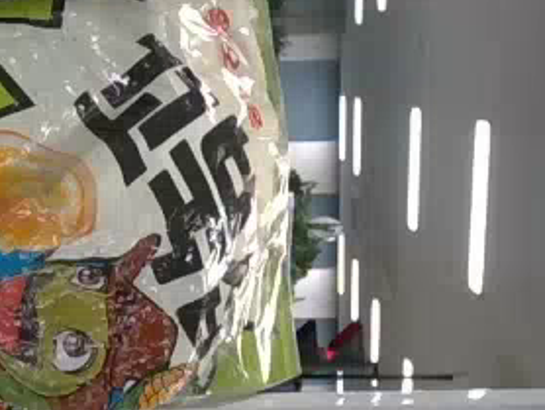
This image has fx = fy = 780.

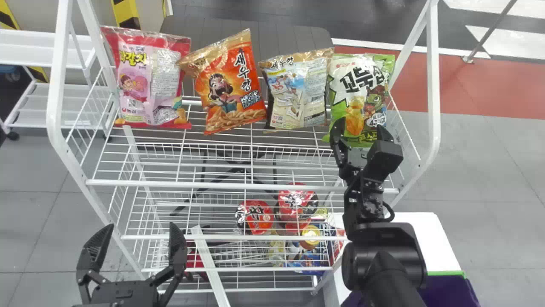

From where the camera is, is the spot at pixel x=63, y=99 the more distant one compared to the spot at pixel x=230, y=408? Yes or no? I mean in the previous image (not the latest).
no
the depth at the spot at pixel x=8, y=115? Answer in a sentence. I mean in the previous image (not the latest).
From the lens, the spot at pixel x=8, y=115 is about 214 mm away.
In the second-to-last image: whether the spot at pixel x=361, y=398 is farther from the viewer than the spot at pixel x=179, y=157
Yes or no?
yes
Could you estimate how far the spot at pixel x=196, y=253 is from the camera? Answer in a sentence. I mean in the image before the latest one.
The spot at pixel x=196, y=253 lies at roughly 240 mm from the camera.
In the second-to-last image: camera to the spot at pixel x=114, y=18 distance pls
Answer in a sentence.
The depth of the spot at pixel x=114, y=18 is 240 mm.
